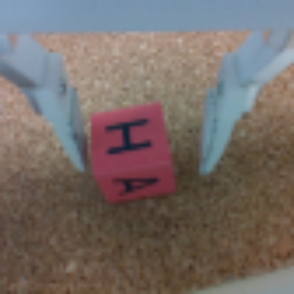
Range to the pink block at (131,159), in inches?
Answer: Its depth is about 6.3 inches.
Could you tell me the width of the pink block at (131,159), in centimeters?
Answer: Around 3.4 centimeters across.
